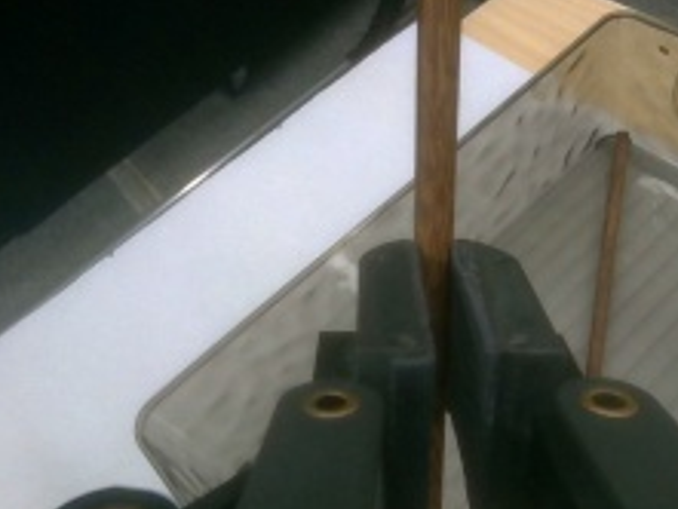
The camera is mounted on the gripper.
Point column 348, row 102 has a depth from the camera of 41.2 cm.
In the comparison between point column 507, row 210 and point column 449, row 489, the closer to the camera is point column 449, row 489.
Of point column 648, row 335 and point column 99, row 354, the one in front from the camera's view is point column 648, row 335.
